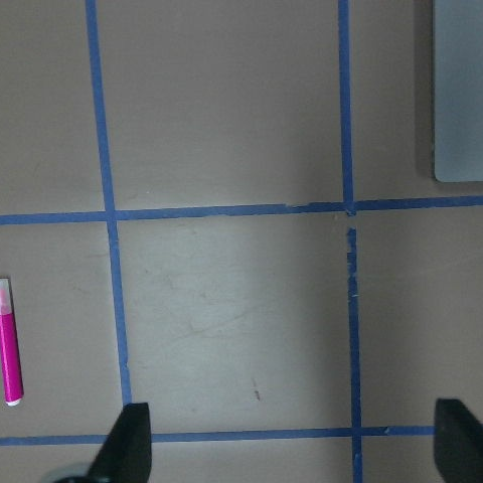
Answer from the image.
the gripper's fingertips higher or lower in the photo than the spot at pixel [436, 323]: lower
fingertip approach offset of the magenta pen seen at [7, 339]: 31.2 cm
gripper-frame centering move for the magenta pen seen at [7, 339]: 26.9 cm to the left; 7.8 cm down
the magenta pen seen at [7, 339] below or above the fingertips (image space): above
